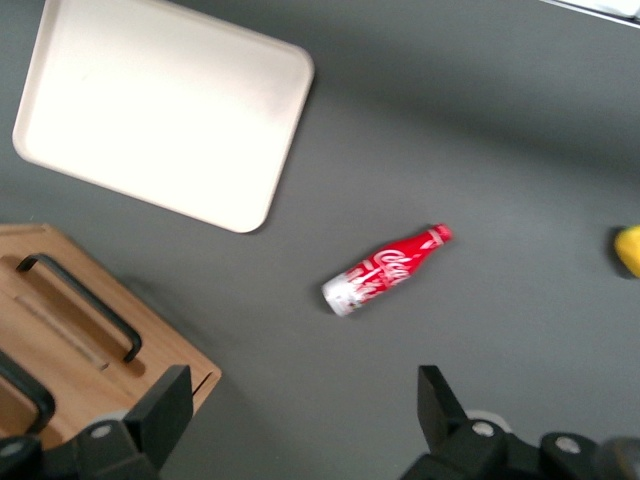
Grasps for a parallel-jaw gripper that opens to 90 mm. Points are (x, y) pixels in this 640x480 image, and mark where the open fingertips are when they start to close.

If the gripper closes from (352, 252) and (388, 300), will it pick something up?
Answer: Yes

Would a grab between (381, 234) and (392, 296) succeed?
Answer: Yes

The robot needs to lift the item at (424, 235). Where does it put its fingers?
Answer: [[373, 243], [400, 285]]

